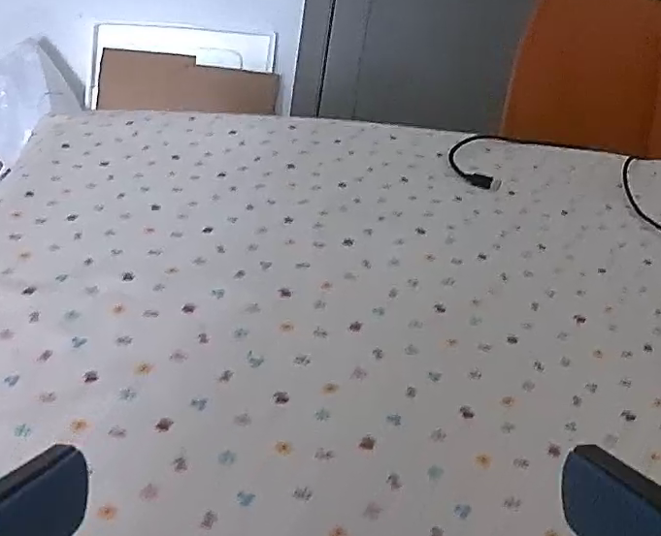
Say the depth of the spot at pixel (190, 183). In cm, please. 51.2 cm
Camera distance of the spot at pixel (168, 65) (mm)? 1702 mm
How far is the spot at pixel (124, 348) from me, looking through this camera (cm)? 34.6 cm
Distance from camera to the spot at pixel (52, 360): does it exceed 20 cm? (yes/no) yes
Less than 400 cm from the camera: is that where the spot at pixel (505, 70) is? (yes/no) yes
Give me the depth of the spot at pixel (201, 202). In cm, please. 49.1 cm
